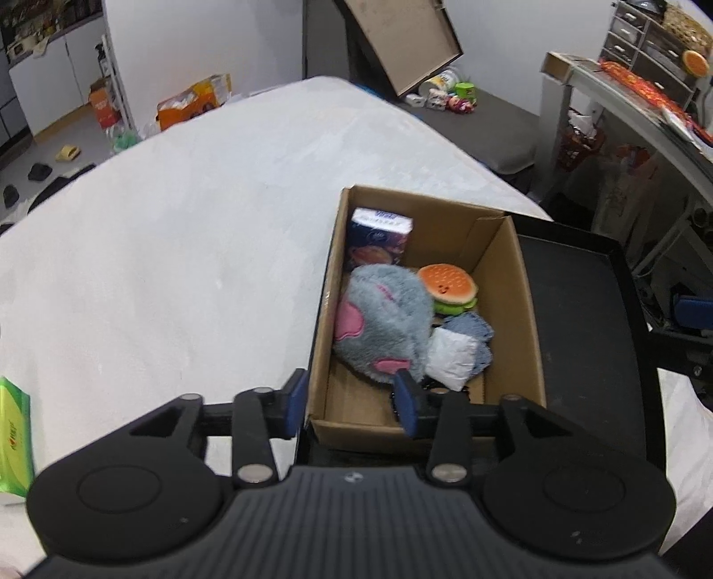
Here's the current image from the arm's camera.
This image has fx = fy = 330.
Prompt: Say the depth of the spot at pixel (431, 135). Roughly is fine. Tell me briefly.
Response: Looks like 508 millimetres.

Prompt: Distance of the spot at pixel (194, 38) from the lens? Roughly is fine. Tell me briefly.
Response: Looks like 969 millimetres.

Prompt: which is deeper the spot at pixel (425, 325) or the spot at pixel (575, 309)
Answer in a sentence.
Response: That would be the spot at pixel (575, 309).

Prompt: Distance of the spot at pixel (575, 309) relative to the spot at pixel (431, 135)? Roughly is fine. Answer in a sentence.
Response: The distance is about 364 millimetres.

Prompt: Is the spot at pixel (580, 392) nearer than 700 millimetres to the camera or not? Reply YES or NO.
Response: YES

